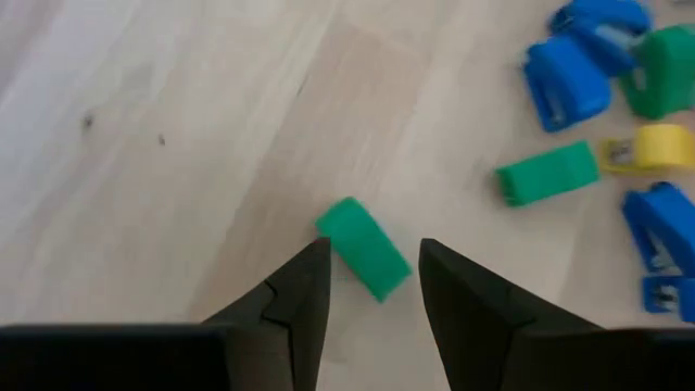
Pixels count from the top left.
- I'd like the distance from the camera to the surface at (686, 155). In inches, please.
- 5.7 in.
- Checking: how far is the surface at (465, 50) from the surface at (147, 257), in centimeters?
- 15.6 cm.
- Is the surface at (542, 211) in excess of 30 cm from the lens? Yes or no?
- No.
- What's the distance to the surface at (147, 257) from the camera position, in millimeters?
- 127 mm.
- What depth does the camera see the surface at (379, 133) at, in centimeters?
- 14.6 cm.
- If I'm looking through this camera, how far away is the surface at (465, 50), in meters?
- 0.157 m.
